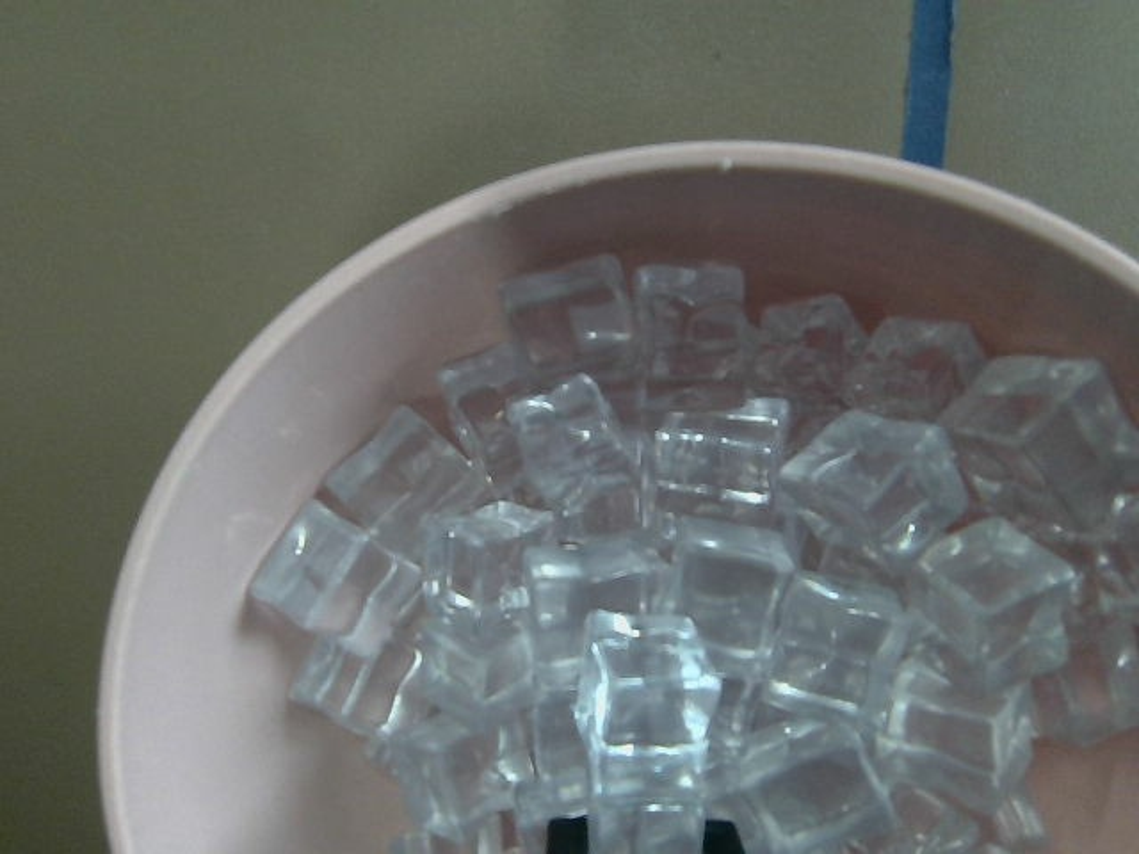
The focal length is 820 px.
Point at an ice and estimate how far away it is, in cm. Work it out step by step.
Position in the image: (915, 365)
Opposite edges: (909, 419), (917, 320)
Apparent size = sqrt((917 - 909)**2 + (419 - 320)**2) = 99 px
True size ~ 1.9 cm
Distance = focal length * true size / apparent size = 820 * 1.9 / 99 = 15.7 cm
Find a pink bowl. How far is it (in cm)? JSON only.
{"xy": [216, 769], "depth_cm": 15.9}
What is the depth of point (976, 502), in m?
0.149
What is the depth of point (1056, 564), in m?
0.144
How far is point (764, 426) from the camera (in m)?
0.163
